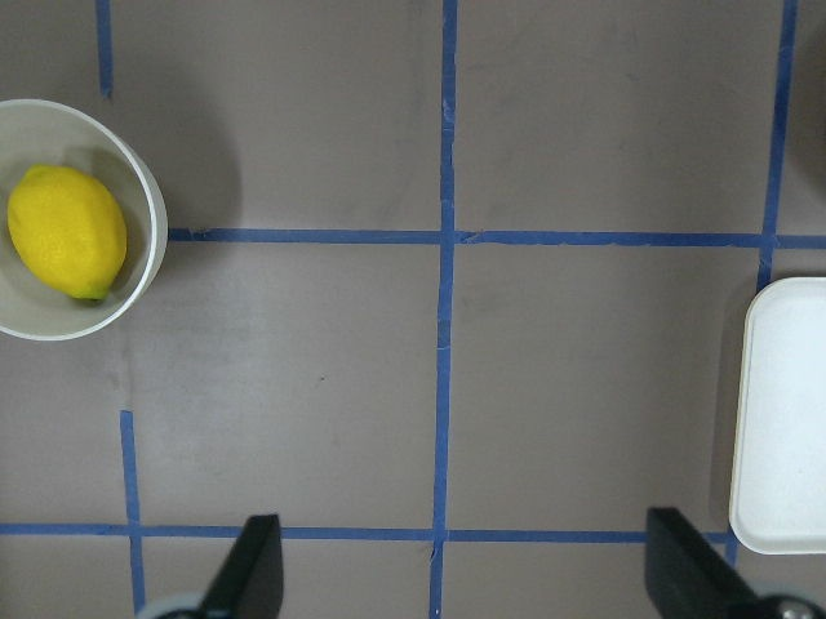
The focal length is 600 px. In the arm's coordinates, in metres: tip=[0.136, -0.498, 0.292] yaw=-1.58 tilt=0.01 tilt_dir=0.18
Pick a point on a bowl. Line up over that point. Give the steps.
Bowl: pixel (41, 132)
Spot straight below the gripper: (433, 345)
Offset right in the image ~ -0.261 m
Offset up in the image ~ 0.160 m
Image right, in the arm's axes = (cos(yaw), sin(yaw)) = (cos(-1.58), sin(-1.58)) = (-0.009, -1.000)
Image up, in the arm's axes = (-sin(yaw), cos(yaw)) = (1.000, -0.009)
Move = offset right * image right + offset up * image up = -0.261 * (-0.009, -1.000) + 0.160 * (1.000, -0.009) = (0.162, 0.260) m
Target = tip + move = (0.136, -0.498) + (0.162, 0.260) = (0.298, -0.238) m
Distance to move = sqrt(0.162**2 + 0.260**2) = 0.306 m
Already lined up (within 0.02 m)? 0.306 >= 0.02, so no
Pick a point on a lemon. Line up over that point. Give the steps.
Lemon: pixel (67, 228)
Spot straight below the gripper: (433, 345)
Offset right in the image ~ -0.236 m
Offset up in the image ~ 0.093 m
Image right, in the arm's axes = (cos(yaw), sin(yaw)) = (cos(-1.58), sin(-1.58)) = (-0.009, -1.000)
Image up, in the arm's axes = (-sin(yaw), cos(yaw)) = (1.000, -0.009)
Move = offset right * image right + offset up * image up = -0.236 * (-0.009, -1.000) + 0.093 * (1.000, -0.009) = (0.095, 0.235) m
Target = tip + move = (0.136, -0.498) + (0.095, 0.235) = (0.231, -0.263) m
Distance to move = sqrt(0.095**2 + 0.235**2) = 0.253 m
Already lined up (within 0.02 m)? 0.253 >= 0.02, so no
